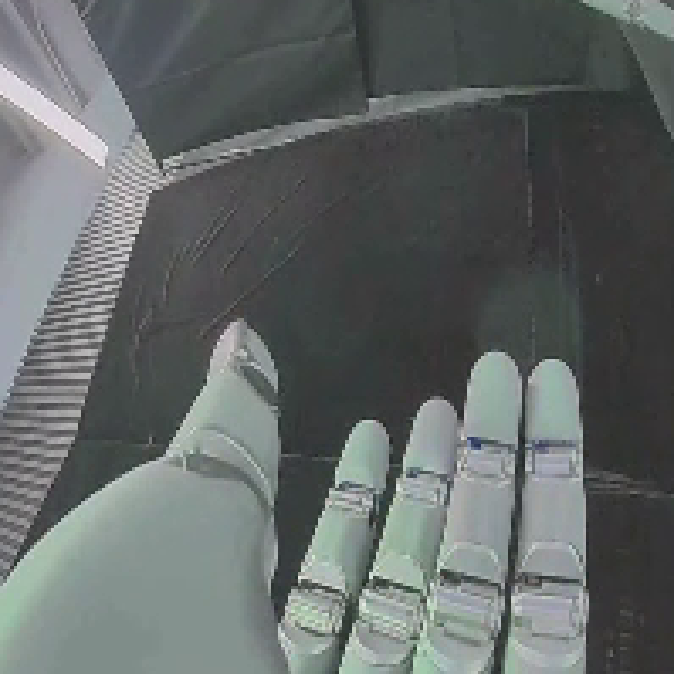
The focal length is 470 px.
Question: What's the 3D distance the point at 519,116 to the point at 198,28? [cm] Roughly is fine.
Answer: 82 cm.

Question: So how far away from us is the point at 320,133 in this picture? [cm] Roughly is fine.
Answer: 131 cm.

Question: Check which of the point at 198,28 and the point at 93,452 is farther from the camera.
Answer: The point at 198,28.

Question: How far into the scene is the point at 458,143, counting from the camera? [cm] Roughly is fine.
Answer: 113 cm.

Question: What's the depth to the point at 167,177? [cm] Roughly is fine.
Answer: 147 cm.

